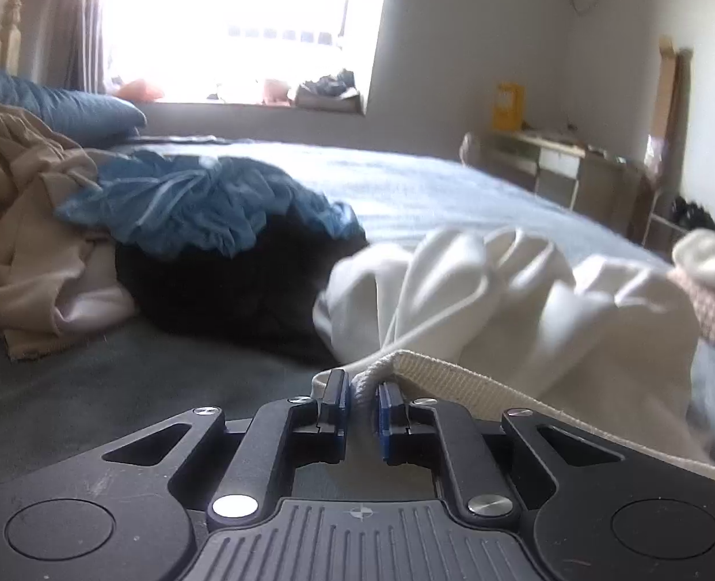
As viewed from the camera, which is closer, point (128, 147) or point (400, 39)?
point (128, 147)

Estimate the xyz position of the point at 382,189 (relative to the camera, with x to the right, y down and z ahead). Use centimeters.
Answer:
(5.2, -20.9, 87.9)

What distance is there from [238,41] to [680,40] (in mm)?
2520

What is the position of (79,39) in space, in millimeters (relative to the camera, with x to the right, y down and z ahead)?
(-1290, -1144, 1429)

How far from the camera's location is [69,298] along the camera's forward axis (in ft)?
0.966

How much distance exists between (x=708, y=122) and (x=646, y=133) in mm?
377

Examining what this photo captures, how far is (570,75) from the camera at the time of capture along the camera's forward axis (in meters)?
2.090

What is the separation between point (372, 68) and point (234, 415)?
2.136m

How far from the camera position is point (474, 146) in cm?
167.9

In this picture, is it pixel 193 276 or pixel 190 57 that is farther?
pixel 190 57

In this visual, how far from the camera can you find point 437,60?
6.638ft

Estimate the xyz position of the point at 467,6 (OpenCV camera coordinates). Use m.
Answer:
(0.590, -1.534, 1.918)

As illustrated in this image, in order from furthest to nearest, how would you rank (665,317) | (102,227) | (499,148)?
(499,148) → (102,227) → (665,317)

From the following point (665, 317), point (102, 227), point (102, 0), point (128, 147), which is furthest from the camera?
point (102, 0)

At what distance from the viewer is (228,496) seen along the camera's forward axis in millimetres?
65

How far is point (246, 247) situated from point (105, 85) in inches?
79.15

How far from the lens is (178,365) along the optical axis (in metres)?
0.275

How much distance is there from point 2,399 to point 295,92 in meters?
2.282

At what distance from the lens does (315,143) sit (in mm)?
2133

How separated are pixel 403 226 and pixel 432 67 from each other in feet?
5.838

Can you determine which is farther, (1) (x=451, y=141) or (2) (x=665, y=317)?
(1) (x=451, y=141)

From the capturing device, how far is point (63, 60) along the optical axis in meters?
1.449

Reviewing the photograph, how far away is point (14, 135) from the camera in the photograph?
0.392 m
